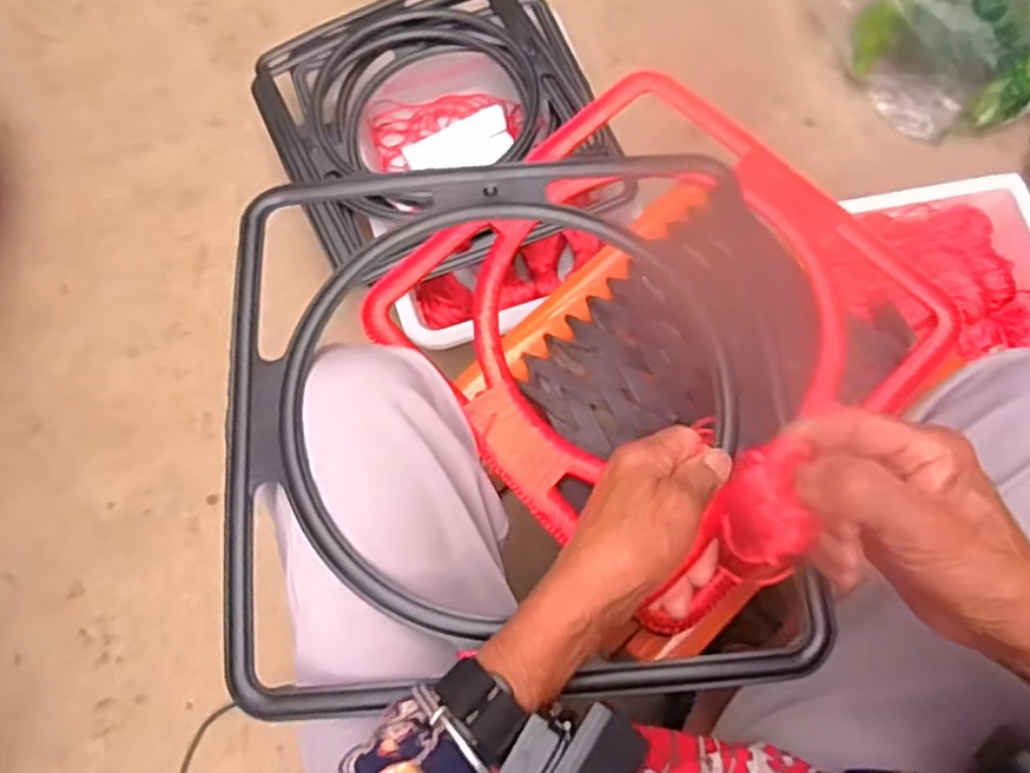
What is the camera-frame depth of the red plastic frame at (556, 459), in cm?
54.5
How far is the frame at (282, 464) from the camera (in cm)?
43.0
